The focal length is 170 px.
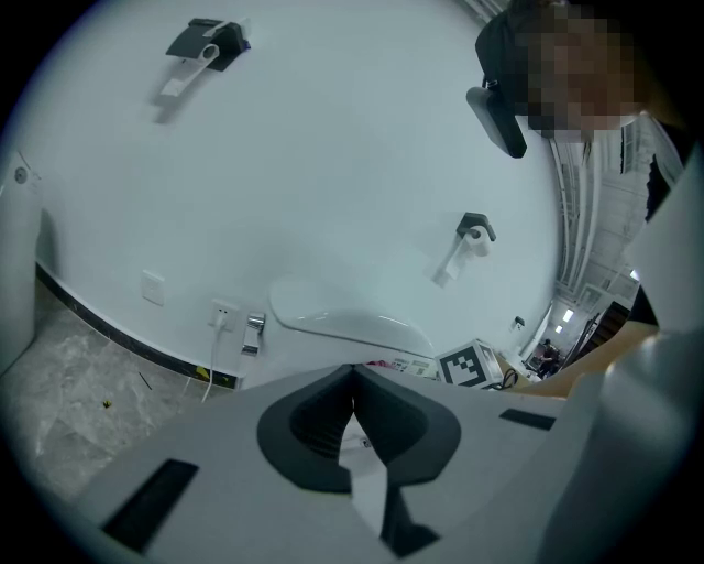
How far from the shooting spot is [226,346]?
477mm

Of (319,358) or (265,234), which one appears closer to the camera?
(319,358)

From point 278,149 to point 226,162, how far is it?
139mm

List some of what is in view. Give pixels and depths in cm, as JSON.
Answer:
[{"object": "toilet", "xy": [347, 323], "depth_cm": 23.1}]

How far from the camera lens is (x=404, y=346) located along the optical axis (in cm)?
29.8

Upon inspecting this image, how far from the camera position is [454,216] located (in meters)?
0.582

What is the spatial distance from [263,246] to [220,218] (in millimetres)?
137

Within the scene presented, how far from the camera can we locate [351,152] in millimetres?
391

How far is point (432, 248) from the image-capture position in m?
0.602

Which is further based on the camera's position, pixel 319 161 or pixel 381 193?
pixel 381 193

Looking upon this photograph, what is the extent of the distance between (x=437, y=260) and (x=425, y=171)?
343mm

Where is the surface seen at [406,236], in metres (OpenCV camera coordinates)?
(0.196, -0.159, 0.545)

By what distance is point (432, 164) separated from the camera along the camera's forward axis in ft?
1.550

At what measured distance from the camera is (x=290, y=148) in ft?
1.125

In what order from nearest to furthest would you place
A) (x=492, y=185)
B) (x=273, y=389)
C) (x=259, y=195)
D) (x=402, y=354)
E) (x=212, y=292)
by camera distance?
1. (x=273, y=389)
2. (x=402, y=354)
3. (x=259, y=195)
4. (x=212, y=292)
5. (x=492, y=185)

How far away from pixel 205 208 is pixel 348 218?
15.45 inches

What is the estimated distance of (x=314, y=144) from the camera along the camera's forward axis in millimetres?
356

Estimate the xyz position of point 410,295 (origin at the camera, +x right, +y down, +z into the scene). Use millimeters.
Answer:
(248, 55, 651)
